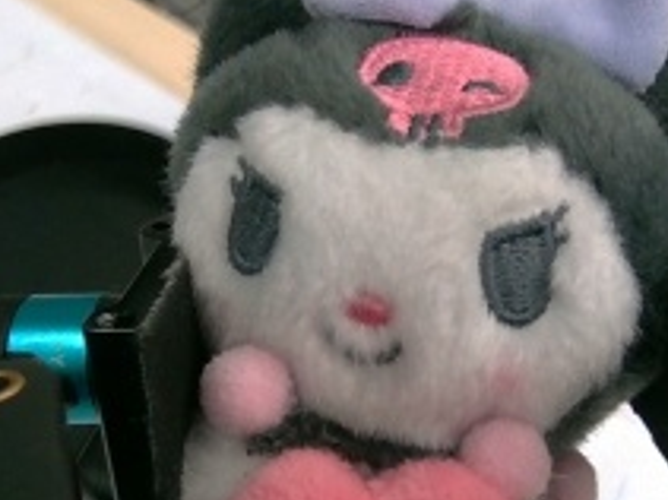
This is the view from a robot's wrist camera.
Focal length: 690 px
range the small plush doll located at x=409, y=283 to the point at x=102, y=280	27.8 cm
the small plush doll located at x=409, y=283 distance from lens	8.2 cm
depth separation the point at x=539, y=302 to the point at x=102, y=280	25.0 cm
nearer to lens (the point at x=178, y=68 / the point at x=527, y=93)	the point at x=527, y=93
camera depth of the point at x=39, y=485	5.9 cm
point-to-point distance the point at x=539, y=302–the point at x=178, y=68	39.2 cm
